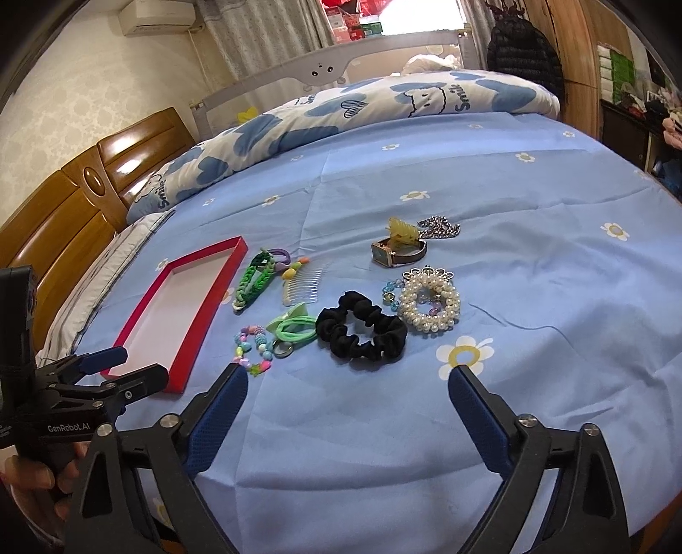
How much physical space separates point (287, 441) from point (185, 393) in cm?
14.9

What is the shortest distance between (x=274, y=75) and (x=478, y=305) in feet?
5.853

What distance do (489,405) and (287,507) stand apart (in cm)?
15.8

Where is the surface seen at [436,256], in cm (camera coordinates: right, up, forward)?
(10.4, 4.2, 29.2)

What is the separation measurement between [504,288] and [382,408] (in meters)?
0.165

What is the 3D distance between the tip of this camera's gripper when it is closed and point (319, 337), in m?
0.128

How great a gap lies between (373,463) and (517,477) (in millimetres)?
127

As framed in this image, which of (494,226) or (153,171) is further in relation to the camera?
(153,171)

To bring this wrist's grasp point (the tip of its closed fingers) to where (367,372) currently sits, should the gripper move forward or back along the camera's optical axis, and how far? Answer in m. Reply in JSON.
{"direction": "forward", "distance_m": 0.080}

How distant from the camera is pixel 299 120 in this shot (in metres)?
0.803

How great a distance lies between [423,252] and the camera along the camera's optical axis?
11.66 inches

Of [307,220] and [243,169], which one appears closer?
[307,220]

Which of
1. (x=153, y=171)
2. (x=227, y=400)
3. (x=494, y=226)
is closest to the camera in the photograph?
(x=227, y=400)

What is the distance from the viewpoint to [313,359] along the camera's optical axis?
0.236m

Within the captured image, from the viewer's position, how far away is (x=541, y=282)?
8.47 inches

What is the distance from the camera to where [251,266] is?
0.337 m

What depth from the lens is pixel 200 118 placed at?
1.372m

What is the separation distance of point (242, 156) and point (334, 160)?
47.7 cm

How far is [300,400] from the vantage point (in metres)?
0.204

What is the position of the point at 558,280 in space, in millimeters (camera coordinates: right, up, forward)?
(221, 13, 209)

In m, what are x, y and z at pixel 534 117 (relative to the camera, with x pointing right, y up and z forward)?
(0.711, 0.667, 0.633)

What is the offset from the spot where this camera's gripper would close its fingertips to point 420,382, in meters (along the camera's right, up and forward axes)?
(0.055, -0.031, 0.057)

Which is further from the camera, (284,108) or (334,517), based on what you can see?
(284,108)

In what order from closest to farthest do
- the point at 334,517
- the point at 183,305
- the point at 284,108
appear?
the point at 334,517 → the point at 183,305 → the point at 284,108

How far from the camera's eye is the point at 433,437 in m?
0.149

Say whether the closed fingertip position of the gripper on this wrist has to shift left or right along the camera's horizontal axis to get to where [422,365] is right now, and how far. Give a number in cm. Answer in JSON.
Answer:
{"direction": "right", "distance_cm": 5.9}

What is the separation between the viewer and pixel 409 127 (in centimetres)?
72.7
